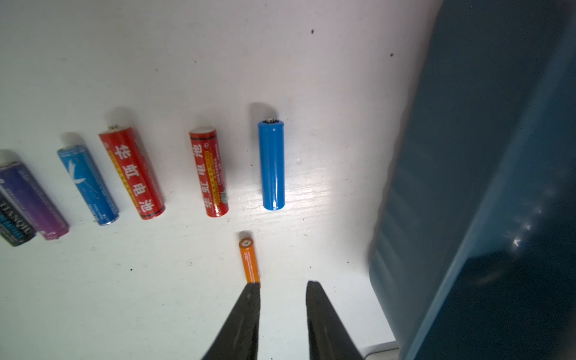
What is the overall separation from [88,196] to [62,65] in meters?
0.060

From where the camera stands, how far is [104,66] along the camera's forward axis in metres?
0.093

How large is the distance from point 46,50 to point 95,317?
0.174 m

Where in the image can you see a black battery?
[14, 223]

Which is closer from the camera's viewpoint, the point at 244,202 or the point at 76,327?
the point at 244,202

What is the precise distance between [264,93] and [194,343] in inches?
8.33

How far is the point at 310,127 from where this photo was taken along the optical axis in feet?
0.378

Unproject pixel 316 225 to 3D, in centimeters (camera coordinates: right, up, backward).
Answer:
(2.2, -3.2, -14.5)

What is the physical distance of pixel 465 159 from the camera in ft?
0.256

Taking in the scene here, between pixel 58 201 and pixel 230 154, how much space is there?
4.01 inches

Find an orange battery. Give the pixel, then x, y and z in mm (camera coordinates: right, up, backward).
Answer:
(249, 261), at (-25, -55, -140)

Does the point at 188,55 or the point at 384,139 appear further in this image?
the point at 384,139

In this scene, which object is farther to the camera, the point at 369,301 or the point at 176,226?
the point at 369,301

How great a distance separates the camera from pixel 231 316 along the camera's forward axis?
71 millimetres

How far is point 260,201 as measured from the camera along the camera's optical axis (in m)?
0.132

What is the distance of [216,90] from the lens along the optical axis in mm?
102

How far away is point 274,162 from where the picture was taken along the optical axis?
109 millimetres

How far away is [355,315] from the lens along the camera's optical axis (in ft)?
0.649

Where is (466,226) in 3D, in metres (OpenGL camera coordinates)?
(0.069, -0.017, -0.076)
